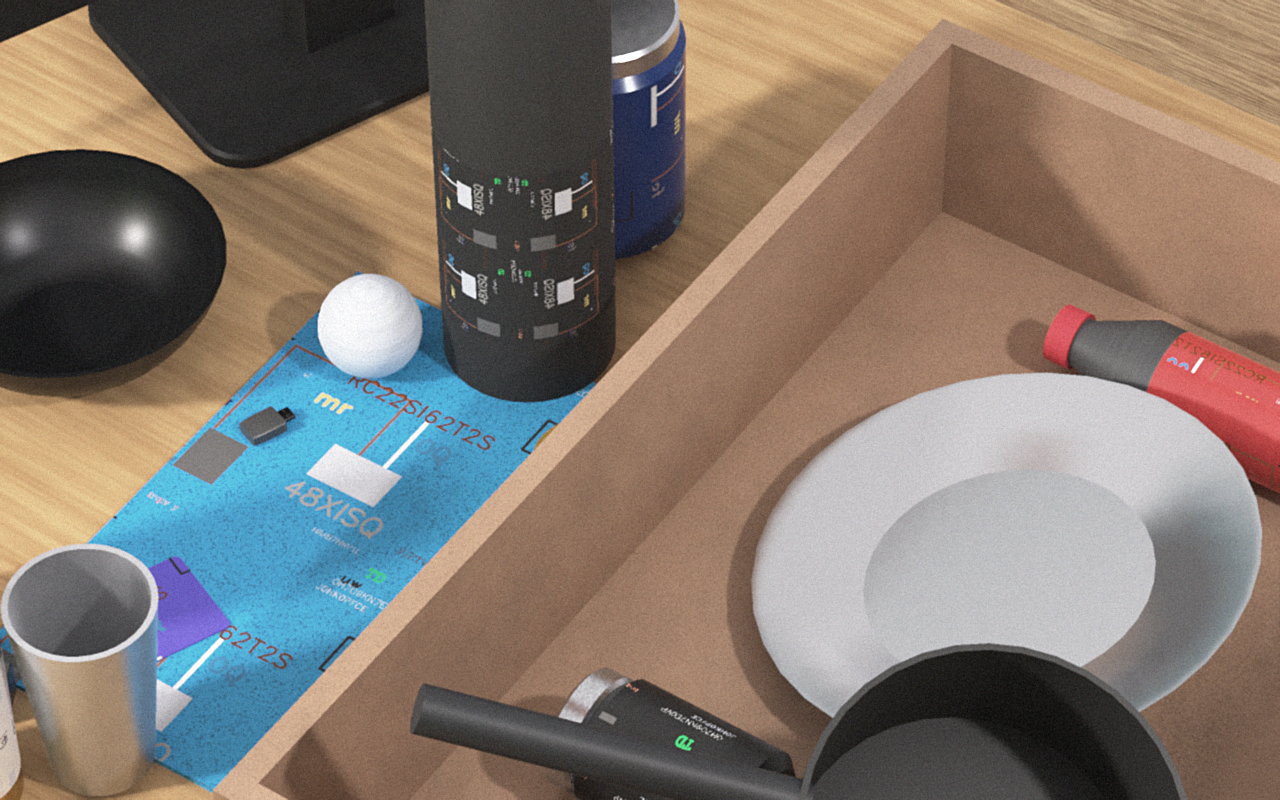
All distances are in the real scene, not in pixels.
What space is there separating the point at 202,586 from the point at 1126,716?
1.573 feet

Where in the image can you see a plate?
(1010, 538)

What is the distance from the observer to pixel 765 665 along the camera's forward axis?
206.8cm

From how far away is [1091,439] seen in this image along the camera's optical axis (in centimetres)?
211.1

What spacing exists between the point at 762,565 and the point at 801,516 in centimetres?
3.7

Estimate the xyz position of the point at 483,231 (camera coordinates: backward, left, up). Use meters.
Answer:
(-2.108, 0.076, 0.081)

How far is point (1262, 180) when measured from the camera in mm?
2130

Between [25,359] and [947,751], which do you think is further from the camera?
[25,359]

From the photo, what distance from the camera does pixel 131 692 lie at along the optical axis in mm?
1965

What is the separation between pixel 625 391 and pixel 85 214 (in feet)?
1.216

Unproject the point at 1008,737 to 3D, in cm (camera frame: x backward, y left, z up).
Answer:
(-195.8, -16.5, -15.1)

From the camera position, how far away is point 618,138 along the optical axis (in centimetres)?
219.4

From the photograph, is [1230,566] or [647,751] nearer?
[647,751]

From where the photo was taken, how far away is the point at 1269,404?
2.112m

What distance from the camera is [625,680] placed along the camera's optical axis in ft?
6.535

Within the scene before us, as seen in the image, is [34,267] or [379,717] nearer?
[379,717]

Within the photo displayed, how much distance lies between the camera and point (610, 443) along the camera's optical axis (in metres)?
2.041

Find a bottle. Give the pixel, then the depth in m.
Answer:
(1180, 379), 2.129 m

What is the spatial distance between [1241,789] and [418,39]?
0.651 metres
